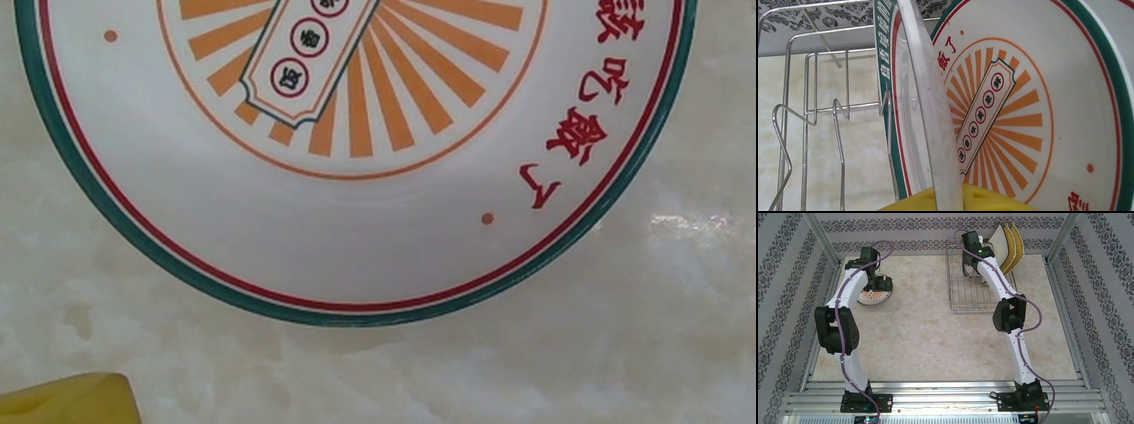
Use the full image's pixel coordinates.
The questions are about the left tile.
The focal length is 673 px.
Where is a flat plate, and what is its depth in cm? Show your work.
Position in the image: (356, 26)
Endpoints: (21, 40), (688, 40)
Size in pixels = 688 − 21 = 667 px
Real size ≈ 20.2 cm
Depth = focal length × real size / size in pixels = 673 × 20.2 / 667 = 20.4 cm
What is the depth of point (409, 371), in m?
0.23
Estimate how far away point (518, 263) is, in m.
0.21
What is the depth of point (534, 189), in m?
0.21
